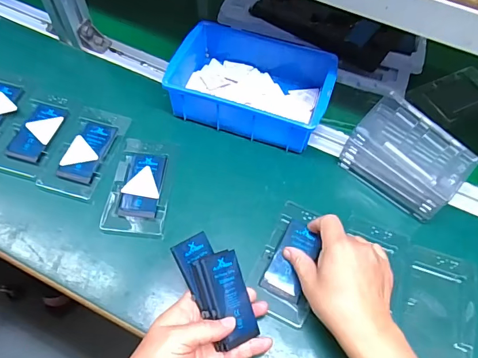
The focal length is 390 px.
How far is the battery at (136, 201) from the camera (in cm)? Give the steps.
Endpoints: (148, 153), (135, 217)
Real span ≈ 7.8 cm
Span in pixels = √((148 - 135)² + (217 - 153)²) = 65 px
Distance from the camera = focal length · real span / span in pixels = 390 · 7.8 / 65 = 46.8 cm
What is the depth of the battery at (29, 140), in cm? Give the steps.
Endpoints: (53, 105), (19, 159)
Real span ≈ 8.2 cm
Span in pixels = √((53 - 19)² + (159 - 105)²) = 64 px
Distance from the camera = focal length · real span / span in pixels = 390 · 8.2 / 64 = 50.0 cm
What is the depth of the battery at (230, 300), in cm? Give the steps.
Endpoints: (220, 252), (238, 346)
Real span ≈ 9.2 cm
Span in pixels = √((238 - 220)² + (346 - 252)²) = 96 px
Distance from the camera = focal length · real span / span in pixels = 390 · 9.2 / 96 = 37.4 cm
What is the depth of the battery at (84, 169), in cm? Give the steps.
Endpoints: (102, 124), (71, 181)
Real span ≈ 8.2 cm
Span in pixels = √((102 - 71)² + (181 - 124)²) = 65 px
Distance from the camera = focal length · real span / span in pixels = 390 · 8.2 / 65 = 49.2 cm
